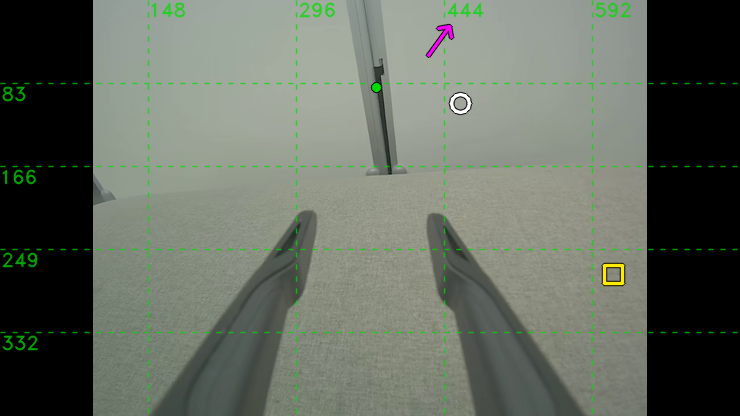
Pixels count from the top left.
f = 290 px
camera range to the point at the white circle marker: 0.636 m
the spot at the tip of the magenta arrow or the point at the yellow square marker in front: the point at the yellow square marker
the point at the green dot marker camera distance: 0.658 m
